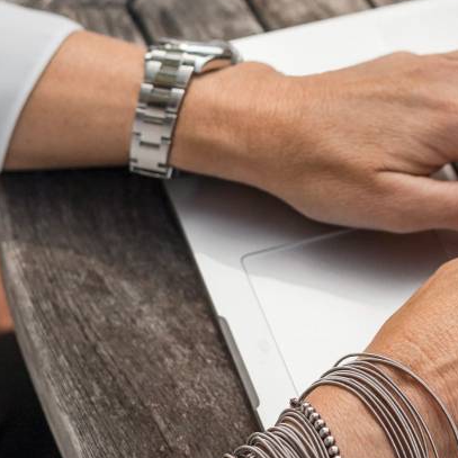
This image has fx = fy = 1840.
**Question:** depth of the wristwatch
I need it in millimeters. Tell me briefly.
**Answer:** 845 millimetres.

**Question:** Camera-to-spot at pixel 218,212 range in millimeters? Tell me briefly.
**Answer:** 839 millimetres, roughly.

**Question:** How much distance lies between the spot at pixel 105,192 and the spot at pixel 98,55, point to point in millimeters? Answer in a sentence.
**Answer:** My estimate is 65 millimetres.

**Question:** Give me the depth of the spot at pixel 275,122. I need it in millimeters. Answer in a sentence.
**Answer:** It's 833 millimetres away.

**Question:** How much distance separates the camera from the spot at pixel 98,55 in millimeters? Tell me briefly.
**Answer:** Around 859 millimetres.

